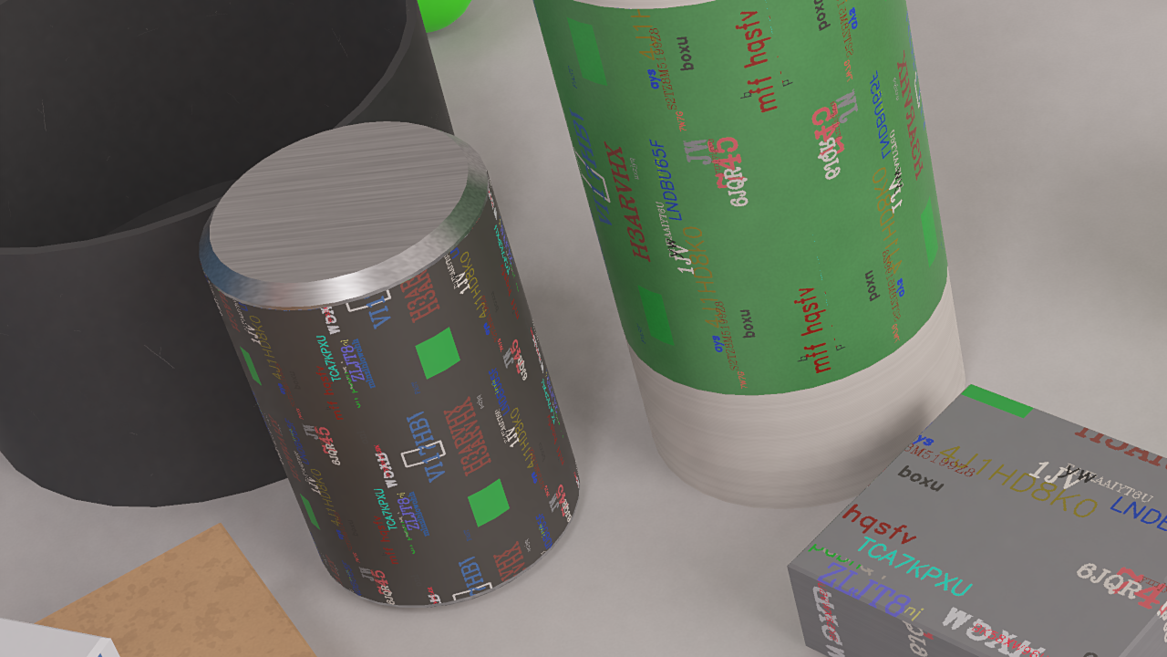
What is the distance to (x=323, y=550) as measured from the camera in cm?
60.8

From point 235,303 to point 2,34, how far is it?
22.2 centimetres

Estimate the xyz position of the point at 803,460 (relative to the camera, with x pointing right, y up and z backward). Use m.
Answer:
(0.057, -0.034, -0.592)

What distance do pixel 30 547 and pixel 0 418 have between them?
0.128 ft

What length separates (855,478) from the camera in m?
0.60

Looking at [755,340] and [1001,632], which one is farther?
[755,340]

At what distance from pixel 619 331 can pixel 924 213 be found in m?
0.13

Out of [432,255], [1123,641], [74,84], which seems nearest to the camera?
[1123,641]

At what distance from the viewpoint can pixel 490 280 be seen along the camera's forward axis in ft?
1.84

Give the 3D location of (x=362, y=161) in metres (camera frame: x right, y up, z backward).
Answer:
(-0.055, 0.042, -0.575)

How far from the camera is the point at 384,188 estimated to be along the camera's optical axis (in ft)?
1.84

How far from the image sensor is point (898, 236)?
56.5 centimetres

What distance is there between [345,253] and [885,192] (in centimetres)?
13.1

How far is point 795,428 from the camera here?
0.58m

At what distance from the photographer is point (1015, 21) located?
29.95 inches

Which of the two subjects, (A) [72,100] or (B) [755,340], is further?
(A) [72,100]

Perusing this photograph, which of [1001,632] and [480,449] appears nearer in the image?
[1001,632]

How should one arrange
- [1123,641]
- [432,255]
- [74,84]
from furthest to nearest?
[74,84], [432,255], [1123,641]

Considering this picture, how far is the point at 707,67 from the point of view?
0.52m

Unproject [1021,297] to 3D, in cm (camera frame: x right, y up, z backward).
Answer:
(12.4, 0.9, -64.9)

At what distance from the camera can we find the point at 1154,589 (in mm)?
514

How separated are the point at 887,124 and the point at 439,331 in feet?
0.39

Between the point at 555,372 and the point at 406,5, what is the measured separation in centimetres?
11.5
